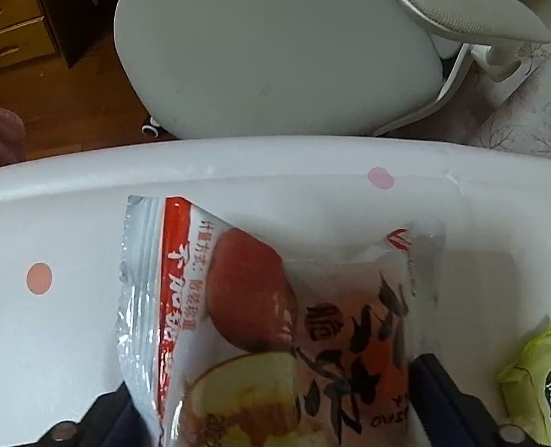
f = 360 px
(1) Find the distance between the red-and-white cake packet seen at (x=263, y=366) and the grey office chair seen at (x=275, y=36).
Solution: roughly 0.465 m
(2) I want to know how far the spot at pixel (x=100, y=356) is from the spot at pixel (x=143, y=99).
Solution: roughly 0.375 m
(3) Can you measure the spot at pixel (x=308, y=439) to the spot at pixel (x=15, y=142)?
Solution: roughly 0.543 m
(4) how far is it the spot at pixel (x=471, y=179) to the spot at pixel (x=435, y=26)
Solution: roughly 0.104 m
(5) Say how much deeper the grey office chair seen at (x=275, y=36) sits than the red-and-white cake packet seen at (x=263, y=366).
Solution: roughly 0.365 m
